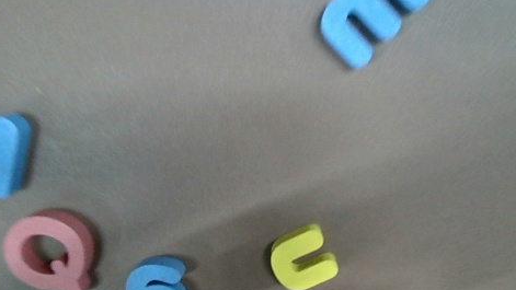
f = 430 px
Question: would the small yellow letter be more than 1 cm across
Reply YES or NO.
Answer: YES.

